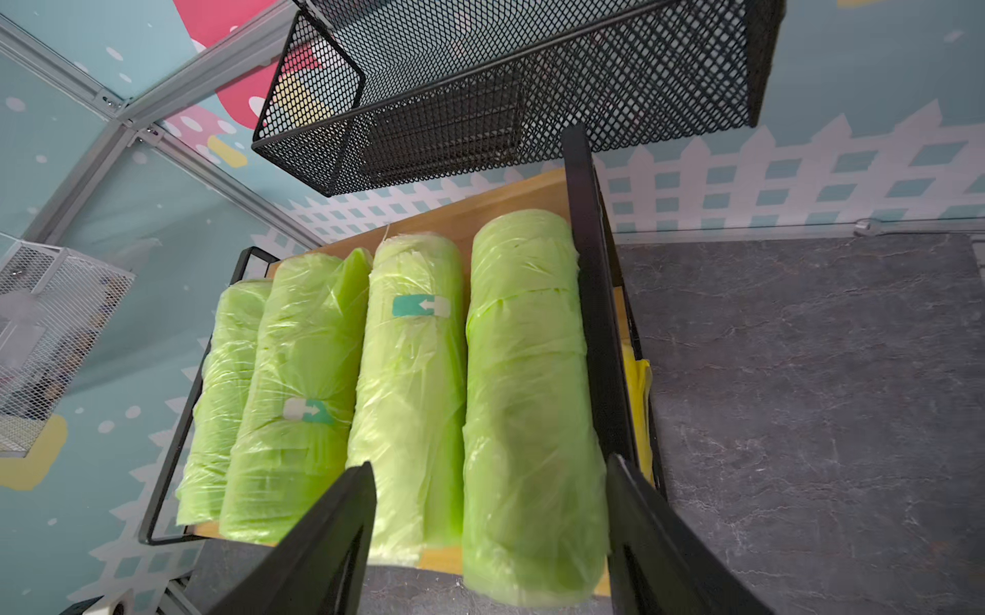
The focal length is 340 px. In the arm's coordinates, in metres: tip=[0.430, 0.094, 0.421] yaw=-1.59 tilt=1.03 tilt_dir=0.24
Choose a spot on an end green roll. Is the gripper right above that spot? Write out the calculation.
End green roll: pixel (533, 372)
Spot straight below the gripper: (515, 496)
Gap right in the picture ≈ 0.008 m
Gap up in the picture ≈ 0.038 m
Picture right, in the arm's axes = (cos(yaw), sin(yaw)) = (cos(-1.59), sin(-1.59)) = (-0.019, -1.000)
Picture up, in the arm's axes = (-sin(yaw), cos(yaw)) = (1.000, -0.019)
Move = gap right · picture right + gap up · picture up = 0.008 · (-0.019, -1.000) + 0.038 · (1.000, -0.019) = (0.038, -0.009) m
Target = tip + move = (0.430, 0.094) + (0.038, -0.009) = (0.468, 0.085) m
Length of the move = √(0.038² + (-0.009)²) = 0.039 m
Lined up (within 0.02 m)? 0.039 ≥ 0.02, so no
